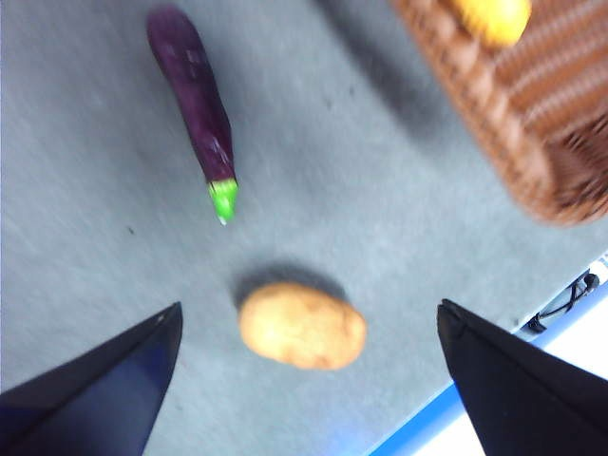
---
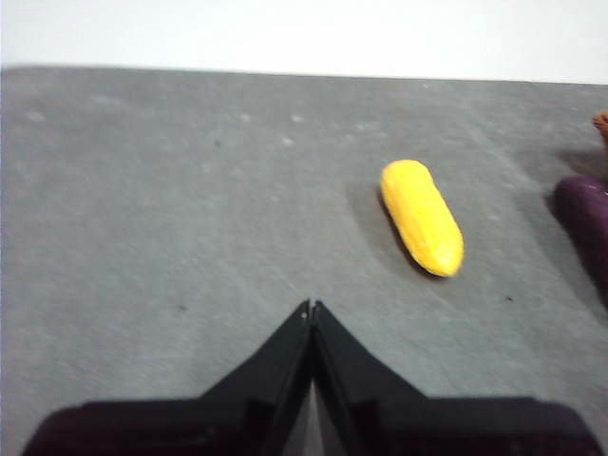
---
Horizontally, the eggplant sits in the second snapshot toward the right.
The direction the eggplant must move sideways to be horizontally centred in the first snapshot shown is right.
